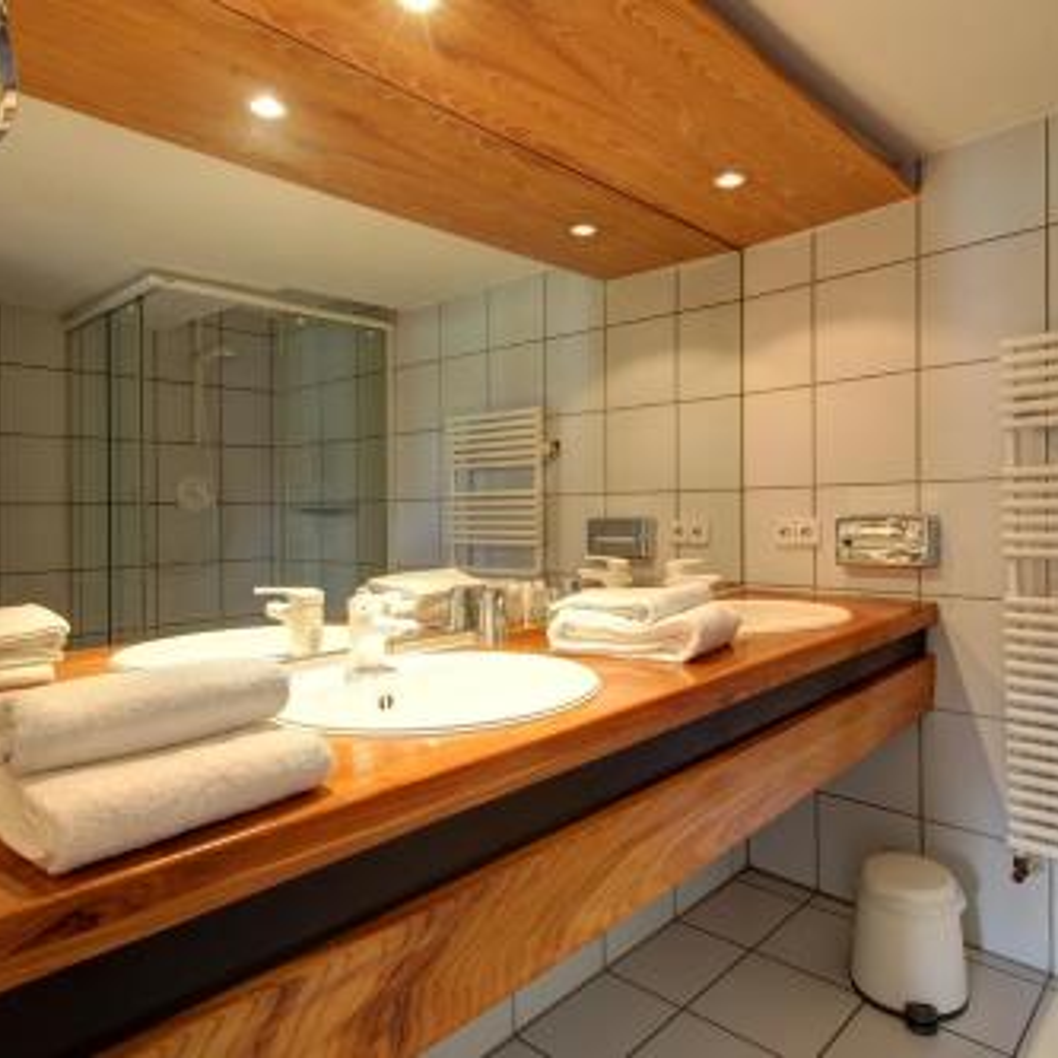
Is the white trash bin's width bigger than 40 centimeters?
nope
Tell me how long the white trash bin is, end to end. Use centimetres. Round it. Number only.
31
